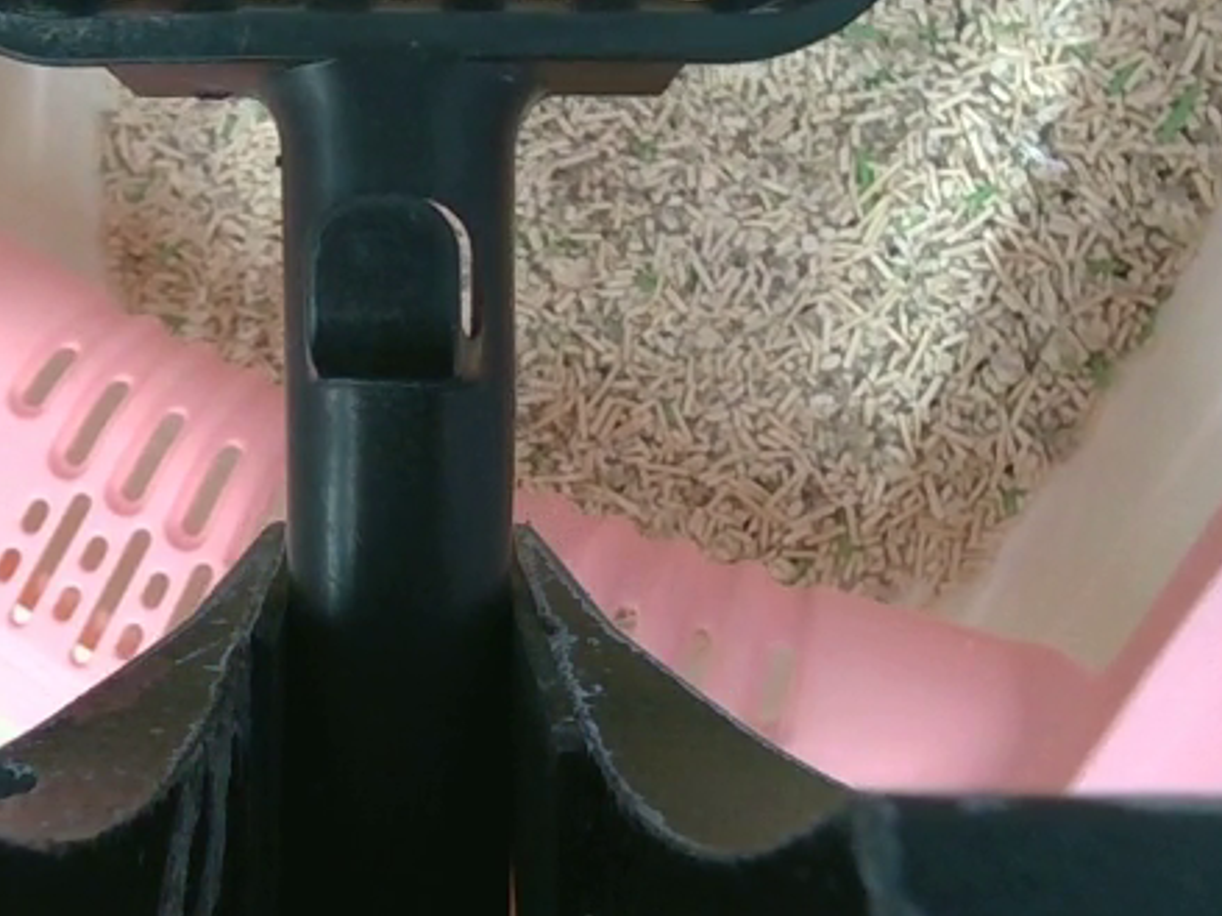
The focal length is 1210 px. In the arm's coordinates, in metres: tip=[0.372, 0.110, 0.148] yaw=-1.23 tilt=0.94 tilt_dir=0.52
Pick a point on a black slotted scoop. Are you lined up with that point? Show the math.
Black slotted scoop: pixel (393, 82)
Going straight down, the gripper lands at: (408, 555)
Error right in the picture: about 0.009 m
Error up in the picture: about 0.047 m
Picture right, in the arm's axes = (cos(yaw), sin(yaw)) = (cos(-1.23), sin(-1.23)) = (0.334, -0.942)
Picture up, in the arm's axes = (-sin(yaw), cos(yaw)) = (0.942, 0.334)
Move = error right * picture right + error up * picture up = 0.009 * (0.334, -0.942) + 0.047 * (0.942, 0.334) = (0.047, 0.007) m
Target = tip + move = (0.372, 0.110) + (0.047, 0.007) = (0.419, 0.117) m
Length of the move = sqrt(0.047^2 + 0.007^2) = 0.048 m
Lined up (within 0.02 m)? 0.048 >= 0.02, so no
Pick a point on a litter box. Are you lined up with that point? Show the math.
Litter box: pixel (26, 458)
Going straight down, the gripper lands at: (408, 555)
Error right in the picture: about -0.079 m
Error up in the picture: about 0.011 m
Picture right, in the arm's axes = (cos(yaw), sin(yaw)) = (cos(-1.23), sin(-1.23)) = (0.334, -0.942)
Picture up, in the arm's axes = (-sin(yaw), cos(yaw)) = (0.942, 0.334)
Move = error right * picture right + error up * picture up = -0.079 * (0.334, -0.942) + 0.011 * (0.942, 0.334) = (-0.016, 0.078) m
Target = tip + move = (0.372, 0.110) + (-0.016, 0.078) = (0.356, 0.188) m
Length of the move = sqrt((-0.016)^2 + 0.078^2) = 0.080 m
Lined up (within 0.02 m)? 0.080 >= 0.02, so no
